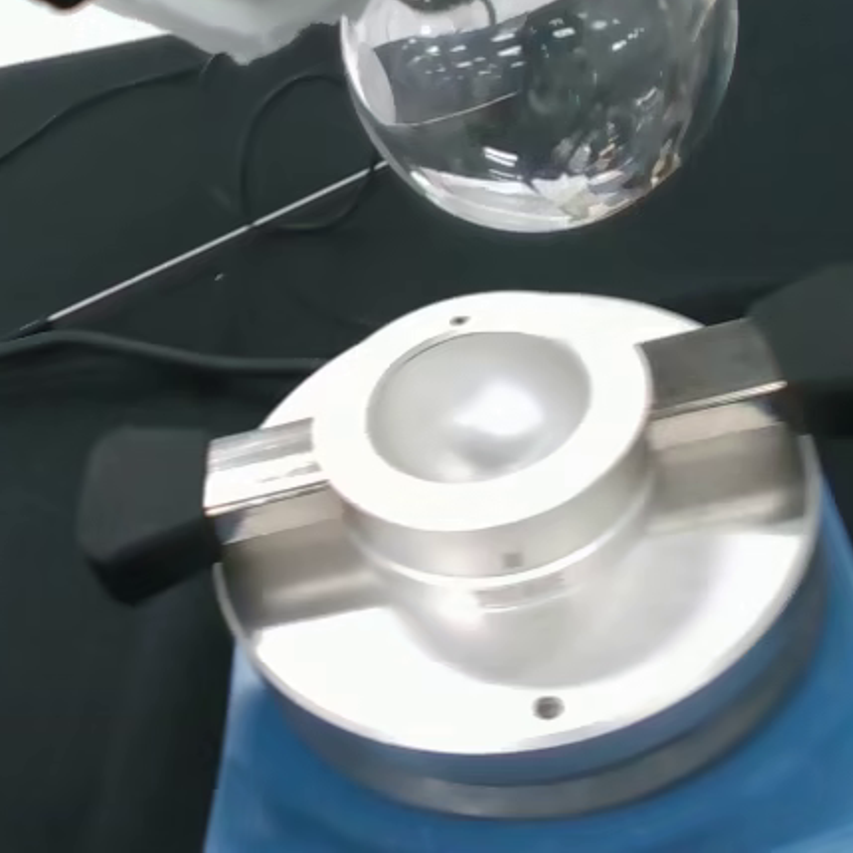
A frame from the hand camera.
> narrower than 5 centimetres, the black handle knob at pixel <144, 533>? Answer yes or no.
Yes.
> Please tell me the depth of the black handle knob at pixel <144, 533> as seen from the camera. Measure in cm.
27.3 centimetres.
